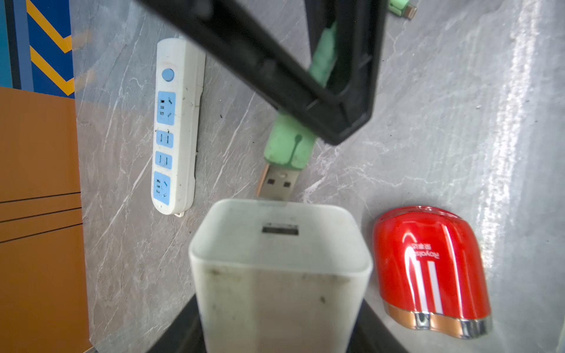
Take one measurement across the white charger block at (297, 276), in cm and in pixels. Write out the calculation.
True span ≈ 4.9 cm
Opposite edges: (193, 276), (369, 276)
Span in the image = 369 − 193 = 176 px
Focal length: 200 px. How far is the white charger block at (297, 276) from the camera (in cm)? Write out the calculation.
Distance from the camera = focal length × true span ÷ span in the image = 200 × 4.9 ÷ 176 = 5.6 cm
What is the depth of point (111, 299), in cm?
40.8
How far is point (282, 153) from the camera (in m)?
0.06
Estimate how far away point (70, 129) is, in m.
0.45
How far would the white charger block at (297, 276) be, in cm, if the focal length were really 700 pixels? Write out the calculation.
Distance from the camera = focal length × true span ÷ span in the image = 700 × 4.9 ÷ 176 = 19.5 cm
